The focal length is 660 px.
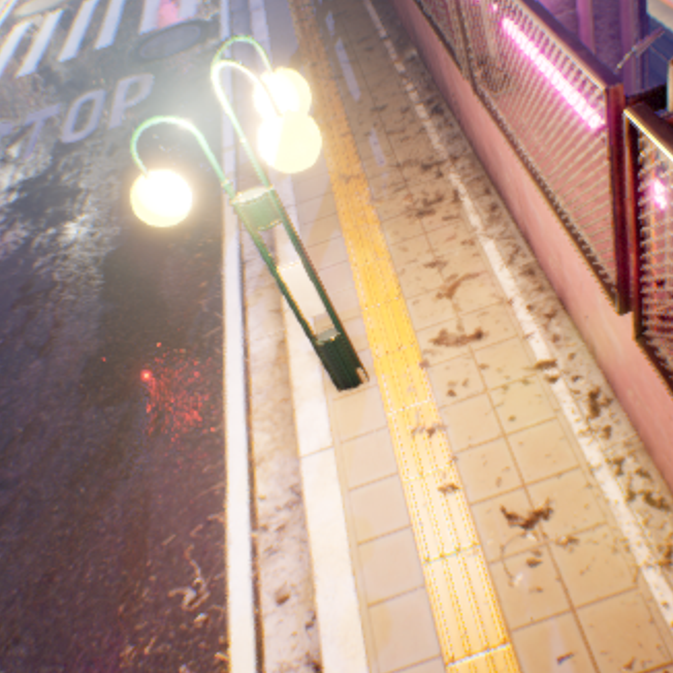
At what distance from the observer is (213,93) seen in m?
8.99

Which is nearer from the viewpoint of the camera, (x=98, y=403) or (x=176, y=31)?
(x=98, y=403)

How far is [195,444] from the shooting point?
5.05m

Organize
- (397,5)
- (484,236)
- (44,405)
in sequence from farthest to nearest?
1. (397,5)
2. (44,405)
3. (484,236)

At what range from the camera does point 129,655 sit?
4.19 m

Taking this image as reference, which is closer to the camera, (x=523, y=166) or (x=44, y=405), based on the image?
(x=523, y=166)

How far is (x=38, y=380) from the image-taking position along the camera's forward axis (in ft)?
20.2

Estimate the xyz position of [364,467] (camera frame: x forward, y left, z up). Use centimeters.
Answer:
(416, -20, -79)

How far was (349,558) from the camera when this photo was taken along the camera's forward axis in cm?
383

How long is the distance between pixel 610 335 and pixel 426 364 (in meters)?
1.40

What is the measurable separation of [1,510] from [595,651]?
13.9 ft

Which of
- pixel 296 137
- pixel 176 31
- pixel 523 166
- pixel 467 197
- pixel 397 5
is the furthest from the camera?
pixel 176 31

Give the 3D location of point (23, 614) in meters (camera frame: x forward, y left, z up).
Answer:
(4.64, 1.93, -1.72)

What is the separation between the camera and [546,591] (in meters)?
3.33

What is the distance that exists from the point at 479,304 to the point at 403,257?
0.88 meters

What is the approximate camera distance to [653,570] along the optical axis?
320cm

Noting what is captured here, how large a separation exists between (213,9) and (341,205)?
7318 mm

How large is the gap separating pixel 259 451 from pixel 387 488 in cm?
114

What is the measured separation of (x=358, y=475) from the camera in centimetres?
414

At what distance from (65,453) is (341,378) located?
2.37 m

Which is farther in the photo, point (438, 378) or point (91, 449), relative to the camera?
point (91, 449)

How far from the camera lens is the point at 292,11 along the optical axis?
9.56 m

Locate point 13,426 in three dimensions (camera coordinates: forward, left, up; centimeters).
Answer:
(586, 259, -70)
